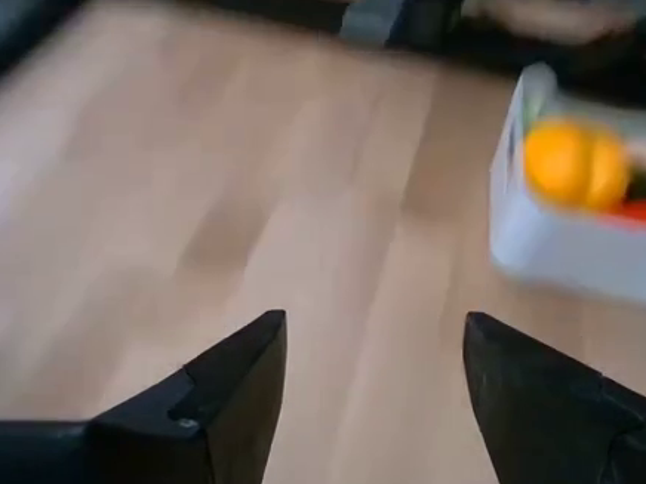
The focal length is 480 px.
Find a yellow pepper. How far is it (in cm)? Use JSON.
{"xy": [577, 165], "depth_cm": 28.7}
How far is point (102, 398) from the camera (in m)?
0.281
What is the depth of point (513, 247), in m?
0.312
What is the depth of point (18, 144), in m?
0.400
